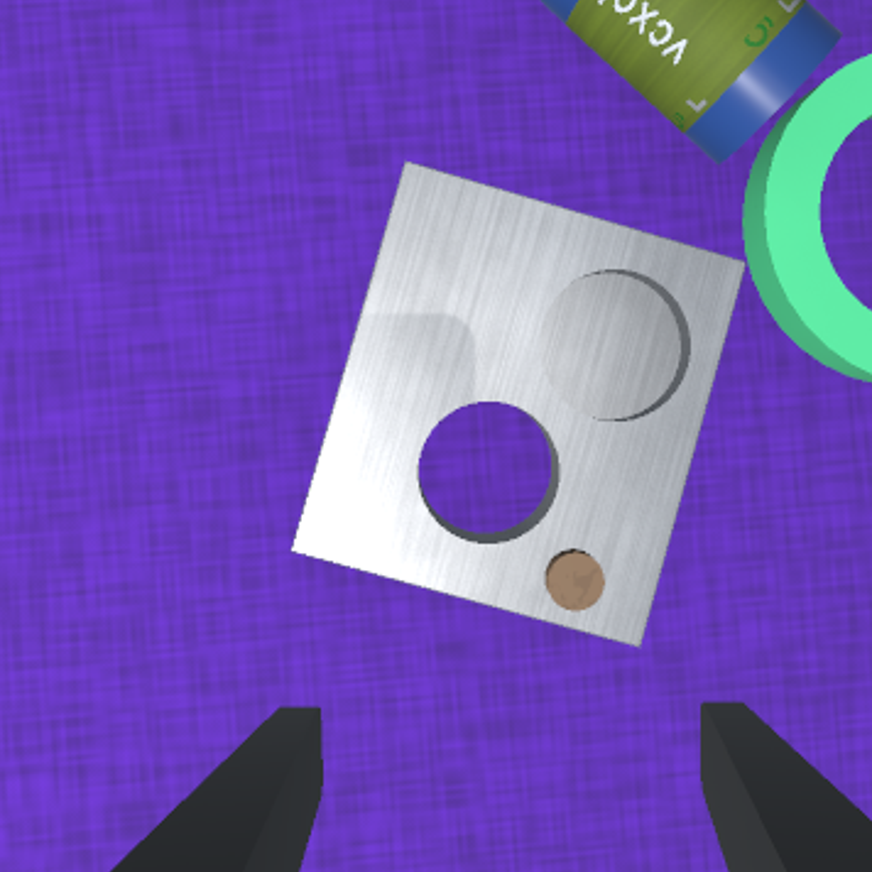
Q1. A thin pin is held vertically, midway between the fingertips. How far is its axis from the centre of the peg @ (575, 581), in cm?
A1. 4.0

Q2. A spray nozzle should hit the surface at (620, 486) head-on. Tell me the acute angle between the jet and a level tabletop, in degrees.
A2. 90

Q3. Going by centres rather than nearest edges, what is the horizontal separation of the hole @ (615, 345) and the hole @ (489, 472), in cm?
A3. 5.7

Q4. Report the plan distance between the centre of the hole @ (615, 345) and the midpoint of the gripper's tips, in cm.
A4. 7.3

